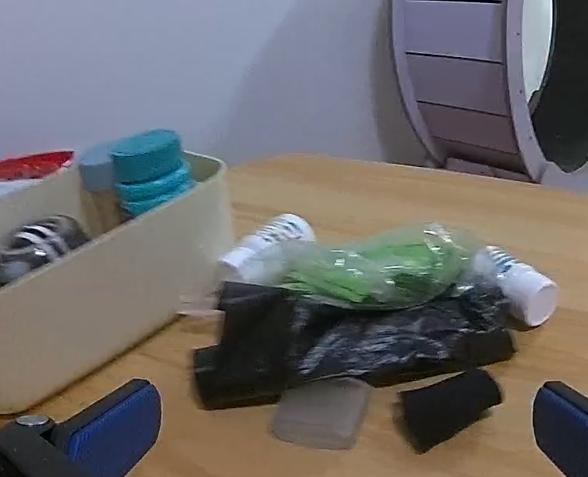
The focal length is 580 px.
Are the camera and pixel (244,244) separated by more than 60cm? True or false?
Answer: false
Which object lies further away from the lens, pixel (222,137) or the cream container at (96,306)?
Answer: pixel (222,137)
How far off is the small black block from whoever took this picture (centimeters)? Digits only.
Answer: 22.4
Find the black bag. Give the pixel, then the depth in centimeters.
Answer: (370,337), 25.7cm
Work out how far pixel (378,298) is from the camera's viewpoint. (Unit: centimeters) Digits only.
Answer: 24.8
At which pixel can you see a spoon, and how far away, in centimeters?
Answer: can't see any spoon
